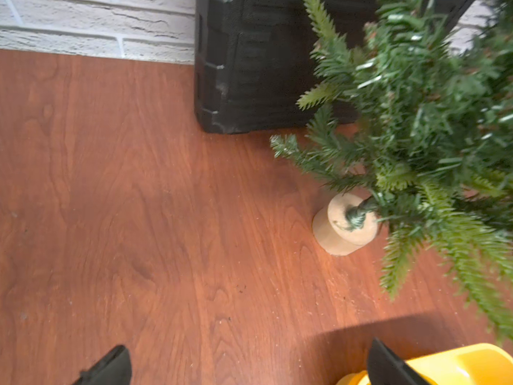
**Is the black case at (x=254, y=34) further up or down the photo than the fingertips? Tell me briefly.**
The black case at (x=254, y=34) is further up in the photo.

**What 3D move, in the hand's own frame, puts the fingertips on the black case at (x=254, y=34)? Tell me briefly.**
Shift 4 mm right, 130 mm up and 254 mm forward.

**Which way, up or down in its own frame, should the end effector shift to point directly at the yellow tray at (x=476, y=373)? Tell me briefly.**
Go down.

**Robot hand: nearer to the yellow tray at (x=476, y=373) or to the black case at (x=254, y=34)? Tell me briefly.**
Nearer: the black case

